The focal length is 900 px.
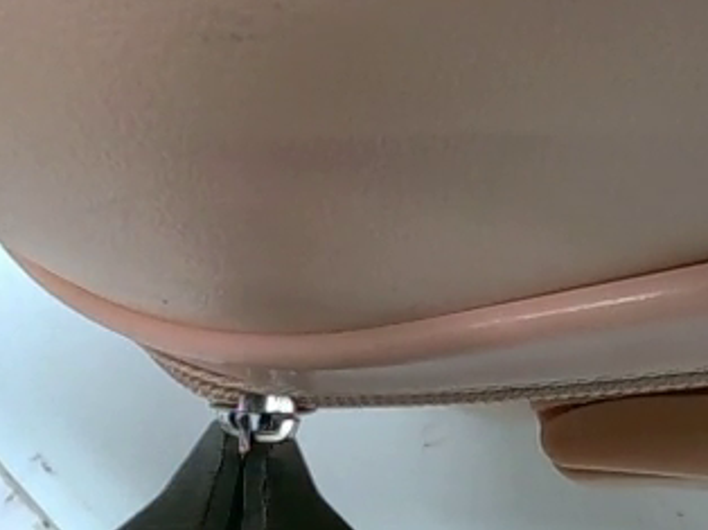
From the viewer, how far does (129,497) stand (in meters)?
0.28

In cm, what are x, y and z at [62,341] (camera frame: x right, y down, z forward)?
(-10.5, 2.8, 31.3)

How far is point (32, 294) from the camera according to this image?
0.33 m

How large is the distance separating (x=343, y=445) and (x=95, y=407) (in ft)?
0.32

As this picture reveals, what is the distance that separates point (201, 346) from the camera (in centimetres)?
9.9

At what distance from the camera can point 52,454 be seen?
297 millimetres

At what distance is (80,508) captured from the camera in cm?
28.3

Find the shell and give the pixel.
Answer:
(413,43)

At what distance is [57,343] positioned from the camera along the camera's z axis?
31.4cm

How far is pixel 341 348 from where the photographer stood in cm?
9.6

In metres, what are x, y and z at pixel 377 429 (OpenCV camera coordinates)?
(0.006, 0.046, 0.246)

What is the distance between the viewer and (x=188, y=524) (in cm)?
9.4
